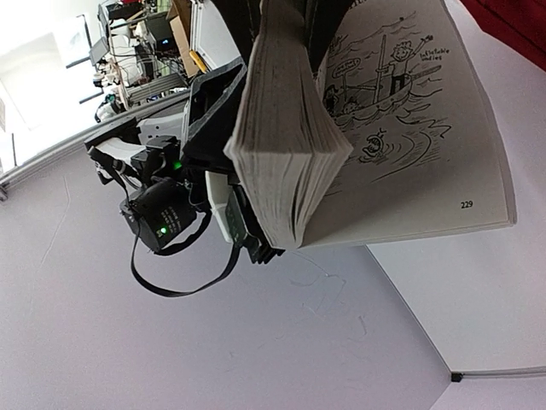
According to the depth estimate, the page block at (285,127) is 6.9 cm from the camera.
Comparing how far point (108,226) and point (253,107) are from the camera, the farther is point (108,226).
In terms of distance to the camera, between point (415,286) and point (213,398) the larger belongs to point (415,286).
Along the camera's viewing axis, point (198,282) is 57.3 cm out.
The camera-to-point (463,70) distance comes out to 11.4 cm.
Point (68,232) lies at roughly 53.3 cm from the camera.
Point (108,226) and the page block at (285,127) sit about 62.7 cm from each other.
